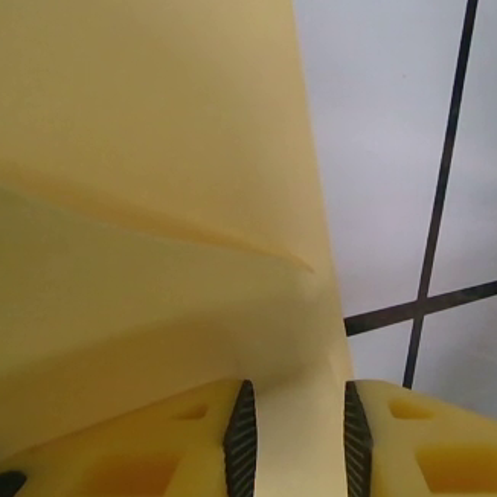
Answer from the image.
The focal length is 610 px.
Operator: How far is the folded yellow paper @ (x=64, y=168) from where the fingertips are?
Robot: about 5.2 centimetres
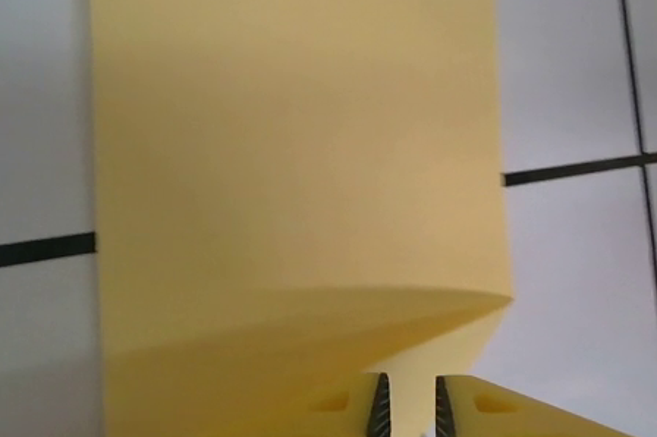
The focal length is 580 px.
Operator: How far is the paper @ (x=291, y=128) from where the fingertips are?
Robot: about 6.5 centimetres
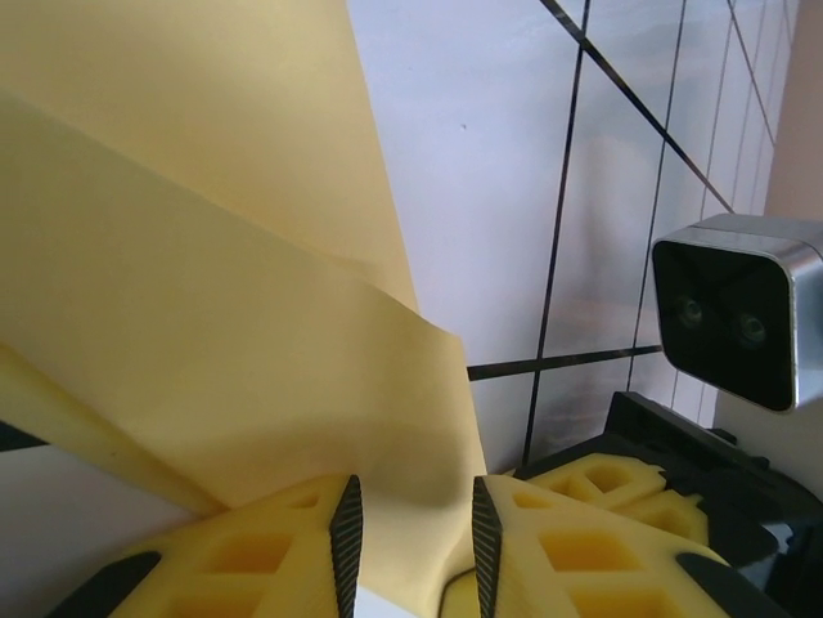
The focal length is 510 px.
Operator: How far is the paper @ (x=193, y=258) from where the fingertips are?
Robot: about 5.7 centimetres
